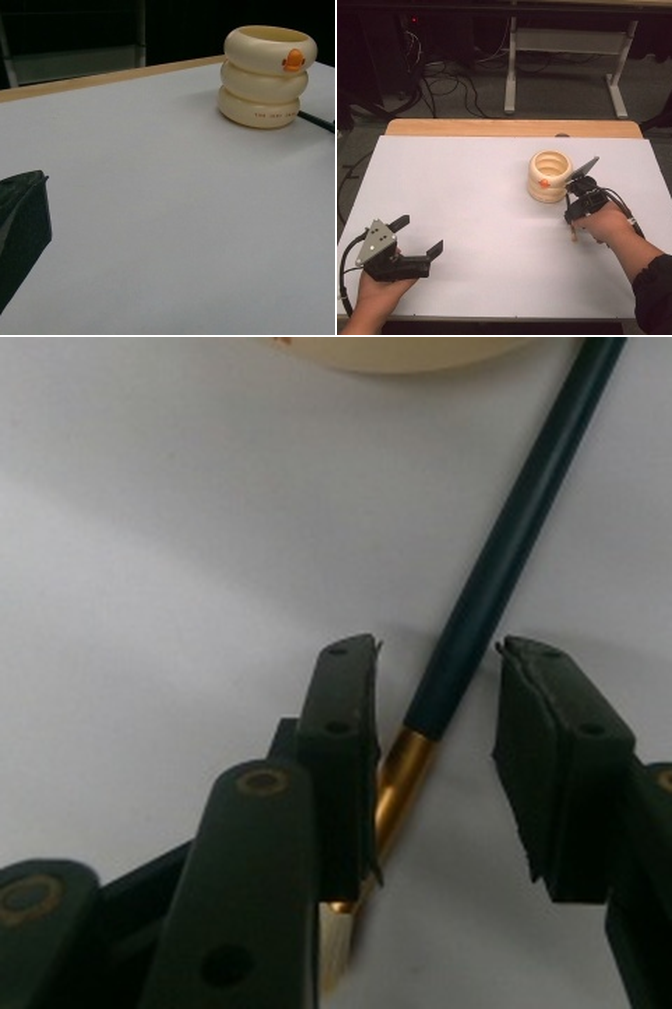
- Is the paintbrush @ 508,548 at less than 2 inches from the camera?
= No.
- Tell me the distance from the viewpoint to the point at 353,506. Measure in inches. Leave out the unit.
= 4.3
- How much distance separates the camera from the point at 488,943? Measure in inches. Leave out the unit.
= 4.4
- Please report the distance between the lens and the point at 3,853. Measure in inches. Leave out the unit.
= 4.9
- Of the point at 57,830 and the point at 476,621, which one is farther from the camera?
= point at 57,830
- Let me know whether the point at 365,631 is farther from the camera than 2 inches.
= Yes.
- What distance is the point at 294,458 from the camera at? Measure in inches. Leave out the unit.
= 4.4
